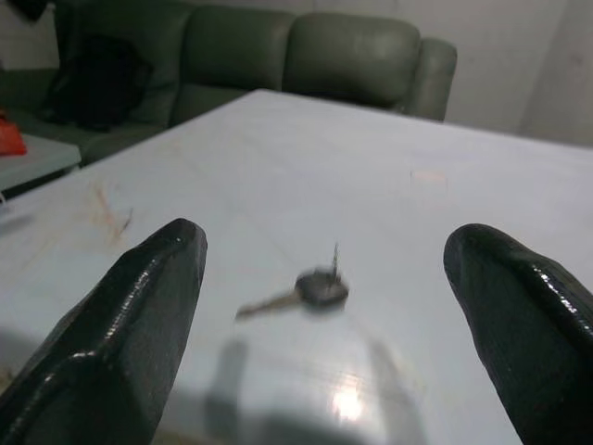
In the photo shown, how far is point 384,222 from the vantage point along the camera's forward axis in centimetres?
37.9

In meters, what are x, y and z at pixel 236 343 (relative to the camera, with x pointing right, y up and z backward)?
(-0.034, -0.073, -0.218)

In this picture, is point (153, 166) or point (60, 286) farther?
point (153, 166)

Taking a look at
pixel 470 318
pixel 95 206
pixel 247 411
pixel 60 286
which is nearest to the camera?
pixel 470 318

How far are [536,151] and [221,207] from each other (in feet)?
2.54

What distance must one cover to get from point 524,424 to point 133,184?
0.39 metres

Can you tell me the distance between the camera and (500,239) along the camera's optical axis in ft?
0.28

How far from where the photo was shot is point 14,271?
252 millimetres

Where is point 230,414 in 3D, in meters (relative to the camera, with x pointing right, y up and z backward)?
(-0.032, -0.097, -0.184)

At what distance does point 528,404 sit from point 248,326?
0.18 metres

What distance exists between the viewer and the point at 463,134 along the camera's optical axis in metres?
0.86

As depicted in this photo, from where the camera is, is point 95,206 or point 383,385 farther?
point 95,206

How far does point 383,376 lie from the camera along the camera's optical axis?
20.7 centimetres

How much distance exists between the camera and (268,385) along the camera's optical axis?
0.20 m

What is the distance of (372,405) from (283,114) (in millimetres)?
732

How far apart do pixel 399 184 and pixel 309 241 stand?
0.20 m

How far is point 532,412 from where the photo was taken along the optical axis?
70mm

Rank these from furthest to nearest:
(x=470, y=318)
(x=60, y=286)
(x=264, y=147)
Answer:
1. (x=264, y=147)
2. (x=60, y=286)
3. (x=470, y=318)

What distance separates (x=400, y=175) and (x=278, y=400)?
37.9 cm

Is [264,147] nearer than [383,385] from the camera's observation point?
No

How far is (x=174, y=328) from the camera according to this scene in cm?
7.9

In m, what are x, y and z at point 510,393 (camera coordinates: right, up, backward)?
(0.043, -0.036, -0.076)

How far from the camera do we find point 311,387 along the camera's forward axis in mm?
197
